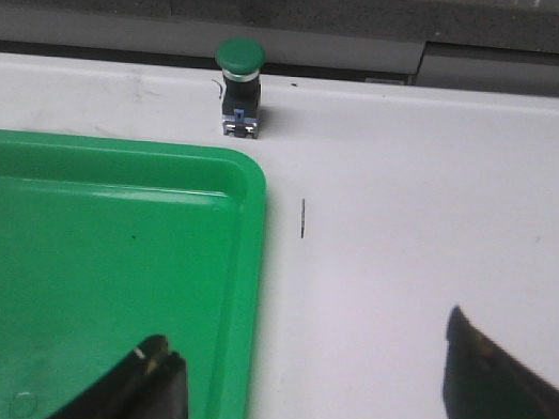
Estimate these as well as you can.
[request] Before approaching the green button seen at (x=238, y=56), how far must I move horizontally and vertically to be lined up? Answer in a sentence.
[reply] In the plane normal to the approach direction, the tool must move to align with the green button seen at (x=238, y=56) by 0.053 m left and 0.051 m up.
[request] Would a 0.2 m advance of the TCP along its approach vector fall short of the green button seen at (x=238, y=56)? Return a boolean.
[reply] true
